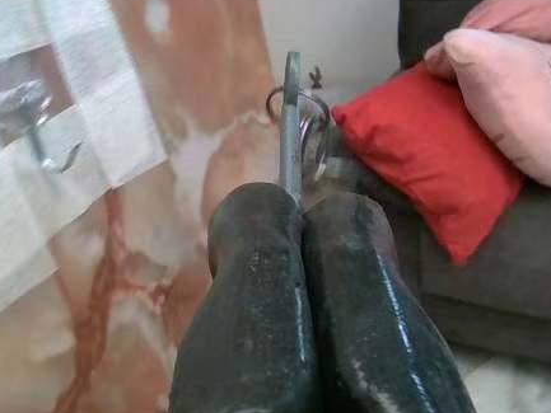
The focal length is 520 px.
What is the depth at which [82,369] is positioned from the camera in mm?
195

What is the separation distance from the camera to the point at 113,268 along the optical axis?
0.676ft

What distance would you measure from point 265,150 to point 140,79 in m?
0.10

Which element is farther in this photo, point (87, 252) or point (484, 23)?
point (484, 23)

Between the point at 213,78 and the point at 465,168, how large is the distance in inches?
28.07

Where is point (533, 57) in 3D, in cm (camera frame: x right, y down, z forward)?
(43.4, -25.1, 87.3)

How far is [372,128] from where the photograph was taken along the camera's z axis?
0.89m

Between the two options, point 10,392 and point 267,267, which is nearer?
point 267,267

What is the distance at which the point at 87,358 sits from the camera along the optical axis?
0.20 meters

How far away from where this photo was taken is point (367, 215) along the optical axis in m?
0.09

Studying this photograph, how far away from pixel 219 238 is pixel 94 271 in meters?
0.13

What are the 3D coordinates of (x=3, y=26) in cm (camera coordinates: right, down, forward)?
(-8.7, -5.7, 15.8)

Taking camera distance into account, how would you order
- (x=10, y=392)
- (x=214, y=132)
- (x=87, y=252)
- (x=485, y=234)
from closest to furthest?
(x=10, y=392), (x=87, y=252), (x=214, y=132), (x=485, y=234)

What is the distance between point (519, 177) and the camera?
0.92 m

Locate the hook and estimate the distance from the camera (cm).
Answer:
(37,142), 17.1 cm

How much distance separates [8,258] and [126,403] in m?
0.09

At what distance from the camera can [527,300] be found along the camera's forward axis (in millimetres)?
929

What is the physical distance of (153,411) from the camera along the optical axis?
232 millimetres
